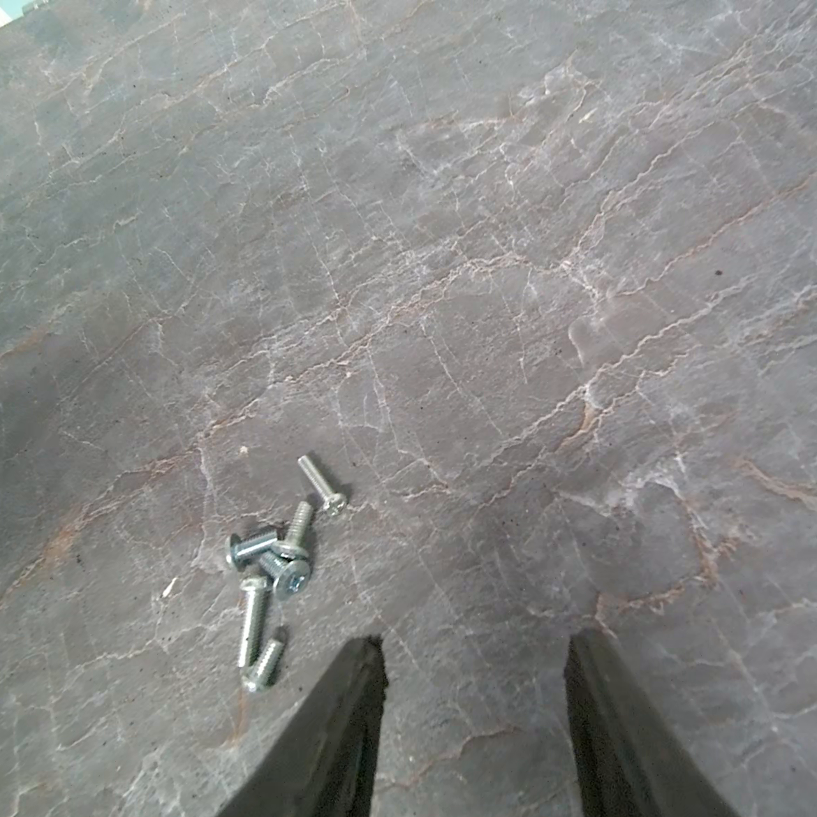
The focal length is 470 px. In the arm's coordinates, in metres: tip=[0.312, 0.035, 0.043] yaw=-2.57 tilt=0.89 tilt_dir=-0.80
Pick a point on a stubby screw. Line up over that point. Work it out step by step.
Stubby screw: at (258, 679)
Where the gripper would land: (507, 661)
Gap right in the picture ≈ -0.073 m
Gap up in the picture ≈ -0.006 m
Picture right, in the arm's axes = (cos(yaw), sin(yaw)) = (cos(-2.57), sin(-2.57)) = (-0.841, -0.541)
Picture up, in the arm's axes = (-sin(yaw), cos(yaw)) = (0.541, -0.841)
Move = gap right × picture right + gap up × picture up = -0.073 × (-0.841, -0.541) + (-0.006) × (0.541, -0.841) = (0.058, 0.045) m
New position = tip + move = (0.312, 0.035) + (0.058, 0.045) = (0.370, 0.080) m
Length of the move = √(0.058² + 0.045²) = 0.073 m
Already lined up (within 0.02 m)? 0.073 ≥ 0.02, so no
